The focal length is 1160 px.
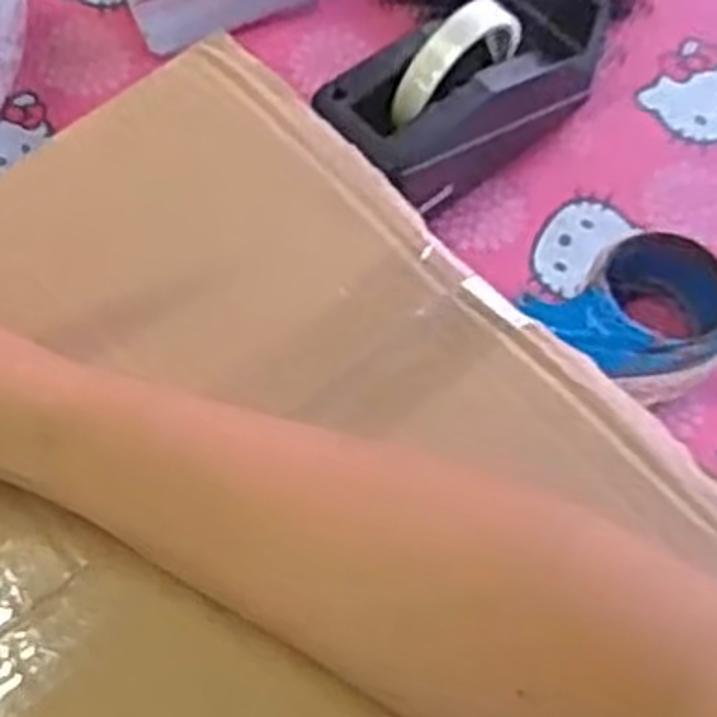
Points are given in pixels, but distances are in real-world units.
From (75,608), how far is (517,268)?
527 mm

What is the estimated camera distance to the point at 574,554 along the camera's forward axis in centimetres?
30.1

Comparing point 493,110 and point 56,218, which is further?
point 493,110

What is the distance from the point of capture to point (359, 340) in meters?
0.393

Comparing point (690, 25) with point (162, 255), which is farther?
point (690, 25)

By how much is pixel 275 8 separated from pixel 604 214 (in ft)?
0.915

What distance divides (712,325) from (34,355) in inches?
20.60

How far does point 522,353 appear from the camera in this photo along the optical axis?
15.55 inches

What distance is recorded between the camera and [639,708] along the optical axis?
0.918 feet

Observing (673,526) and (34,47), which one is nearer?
(673,526)

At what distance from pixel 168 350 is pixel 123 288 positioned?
2.7cm

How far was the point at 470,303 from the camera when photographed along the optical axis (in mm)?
406

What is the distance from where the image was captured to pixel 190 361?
0.377 metres

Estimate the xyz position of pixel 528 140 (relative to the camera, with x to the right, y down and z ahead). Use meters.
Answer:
(0.112, -0.144, 0.851)

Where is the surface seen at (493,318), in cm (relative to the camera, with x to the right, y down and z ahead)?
(4.4, -1.2, 40.4)

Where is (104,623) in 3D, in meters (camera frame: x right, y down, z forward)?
(-0.075, 0.078, 0.330)

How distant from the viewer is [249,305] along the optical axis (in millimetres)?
392

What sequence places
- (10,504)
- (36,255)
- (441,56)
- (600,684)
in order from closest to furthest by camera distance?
1. (600,684)
2. (10,504)
3. (36,255)
4. (441,56)

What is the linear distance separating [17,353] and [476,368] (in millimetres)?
153

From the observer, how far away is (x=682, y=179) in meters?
0.865

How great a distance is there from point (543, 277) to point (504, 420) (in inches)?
17.09

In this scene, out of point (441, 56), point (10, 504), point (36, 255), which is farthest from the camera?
point (441, 56)

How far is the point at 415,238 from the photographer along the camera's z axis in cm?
41.5
